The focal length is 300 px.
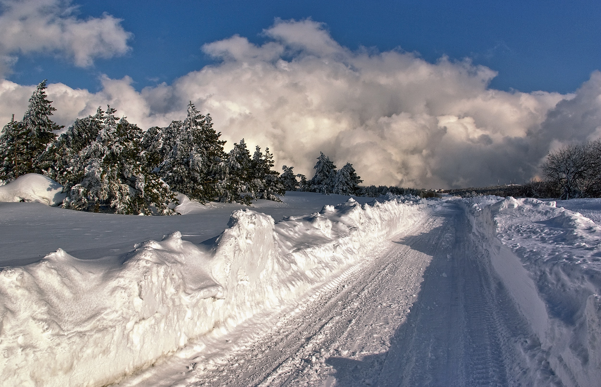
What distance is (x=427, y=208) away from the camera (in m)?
28.0

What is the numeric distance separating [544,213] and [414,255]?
6.06 m

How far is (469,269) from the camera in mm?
7766

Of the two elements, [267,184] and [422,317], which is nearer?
[422,317]

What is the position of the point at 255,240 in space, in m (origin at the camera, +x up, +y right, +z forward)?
(-0.82, -0.80, 5.26)

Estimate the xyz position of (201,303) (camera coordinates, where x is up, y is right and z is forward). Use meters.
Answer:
(-1.48, -1.34, 4.06)

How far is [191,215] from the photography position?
57.5 ft

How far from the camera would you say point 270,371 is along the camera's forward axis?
3404 mm

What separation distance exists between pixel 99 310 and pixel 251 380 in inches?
68.5

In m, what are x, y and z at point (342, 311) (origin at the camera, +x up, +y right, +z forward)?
(-1.99, 0.70, 5.05)

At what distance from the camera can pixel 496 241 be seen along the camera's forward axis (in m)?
8.27

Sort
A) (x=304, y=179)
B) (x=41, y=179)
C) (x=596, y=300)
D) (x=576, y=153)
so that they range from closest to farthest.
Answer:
1. (x=596, y=300)
2. (x=41, y=179)
3. (x=576, y=153)
4. (x=304, y=179)

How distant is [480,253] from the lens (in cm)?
952

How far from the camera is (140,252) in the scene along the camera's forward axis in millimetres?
3629

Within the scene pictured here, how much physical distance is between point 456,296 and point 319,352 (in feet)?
11.3

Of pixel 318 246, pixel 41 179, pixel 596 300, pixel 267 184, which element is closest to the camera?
pixel 596 300

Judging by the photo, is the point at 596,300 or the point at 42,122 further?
the point at 42,122

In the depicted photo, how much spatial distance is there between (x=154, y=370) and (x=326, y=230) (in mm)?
6317

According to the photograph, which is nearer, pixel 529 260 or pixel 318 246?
pixel 529 260

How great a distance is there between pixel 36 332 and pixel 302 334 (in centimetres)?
298

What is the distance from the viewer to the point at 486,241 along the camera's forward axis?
33.1ft

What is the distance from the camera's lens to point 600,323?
110 inches

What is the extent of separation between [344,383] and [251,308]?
6.68ft
